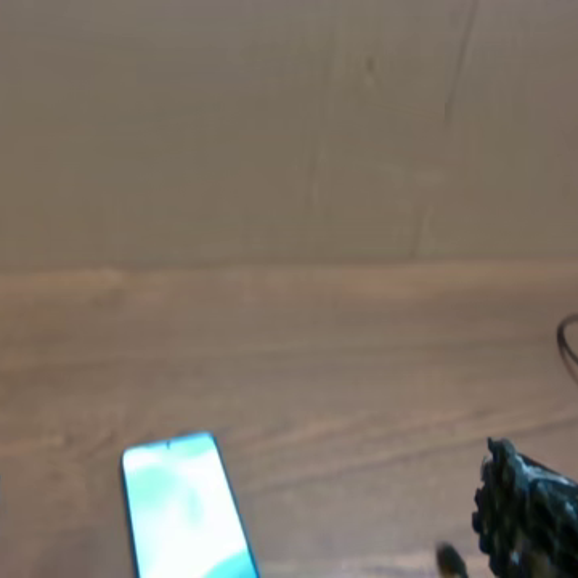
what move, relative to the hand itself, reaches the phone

About 32 millimeters left, 233 millimeters down and 165 millimeters forward.

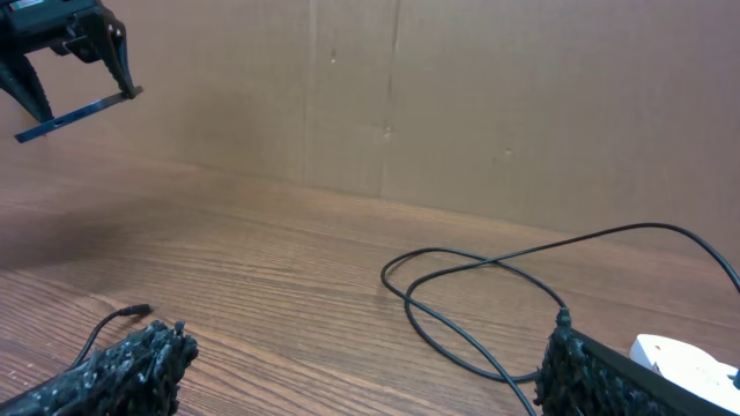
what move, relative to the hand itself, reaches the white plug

About 258 millimeters right, 180 millimeters down and 168 millimeters forward.

